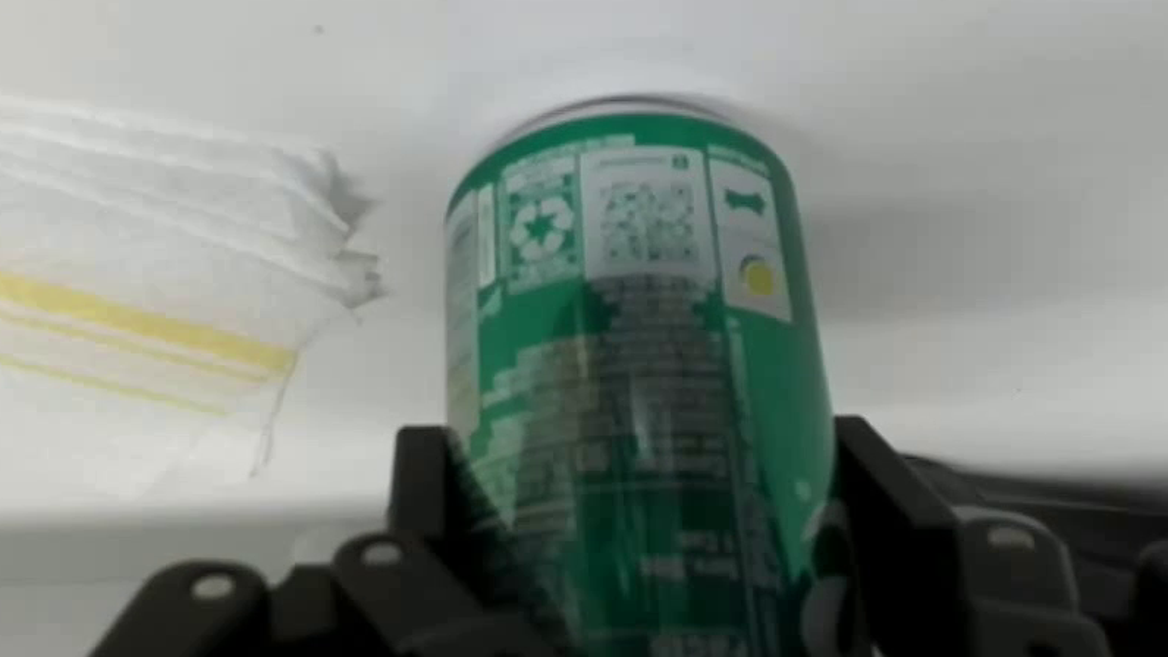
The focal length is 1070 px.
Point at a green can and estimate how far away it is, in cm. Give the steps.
Pixel: (637, 412)
Edge pixels: (446, 406), (829, 406)
Apparent size = 829 − 446 = 383 px
Real size ≈ 5.3 cm
Depth = focal length × real size ÷ apparent size = 1070 × 5.3 ÷ 383 = 14.8 cm
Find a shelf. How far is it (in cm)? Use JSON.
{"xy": [1070, 69], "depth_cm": 15.2}
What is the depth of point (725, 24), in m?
0.14
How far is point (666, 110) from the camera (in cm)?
15.6
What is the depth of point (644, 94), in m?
0.16
